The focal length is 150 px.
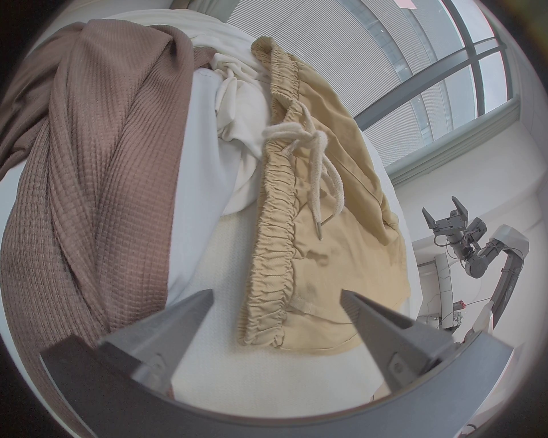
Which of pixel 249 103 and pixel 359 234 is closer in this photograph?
pixel 249 103

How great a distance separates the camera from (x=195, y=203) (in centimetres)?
7.3

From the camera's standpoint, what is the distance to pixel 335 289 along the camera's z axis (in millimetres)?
137

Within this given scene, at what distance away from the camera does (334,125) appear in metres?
0.132

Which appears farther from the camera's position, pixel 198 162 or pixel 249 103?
pixel 249 103

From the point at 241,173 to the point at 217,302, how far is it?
9.1 centimetres

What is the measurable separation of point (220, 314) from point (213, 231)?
0.052 metres

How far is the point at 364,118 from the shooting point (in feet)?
3.477

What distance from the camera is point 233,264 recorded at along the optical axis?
92mm

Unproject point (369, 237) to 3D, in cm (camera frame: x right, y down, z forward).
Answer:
(15.5, 3.0, 21.2)

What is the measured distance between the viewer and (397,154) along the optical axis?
1294mm

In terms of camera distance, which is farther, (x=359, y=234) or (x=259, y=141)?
(x=359, y=234)

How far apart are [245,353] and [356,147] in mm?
213

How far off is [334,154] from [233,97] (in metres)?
0.115

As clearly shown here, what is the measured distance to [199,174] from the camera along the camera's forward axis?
77mm

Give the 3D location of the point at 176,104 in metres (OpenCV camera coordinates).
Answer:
(-0.056, -0.066, 0.062)

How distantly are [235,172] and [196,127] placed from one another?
0.041 meters

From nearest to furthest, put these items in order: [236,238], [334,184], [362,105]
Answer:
1. [236,238]
2. [334,184]
3. [362,105]

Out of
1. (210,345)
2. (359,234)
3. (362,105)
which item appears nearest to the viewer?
(210,345)

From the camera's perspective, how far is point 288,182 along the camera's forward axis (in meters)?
0.115

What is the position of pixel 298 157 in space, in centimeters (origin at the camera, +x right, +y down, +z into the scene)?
(2.2, -5.6, 12.6)

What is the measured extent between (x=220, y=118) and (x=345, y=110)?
0.134 meters

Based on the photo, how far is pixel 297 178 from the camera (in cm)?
12.4
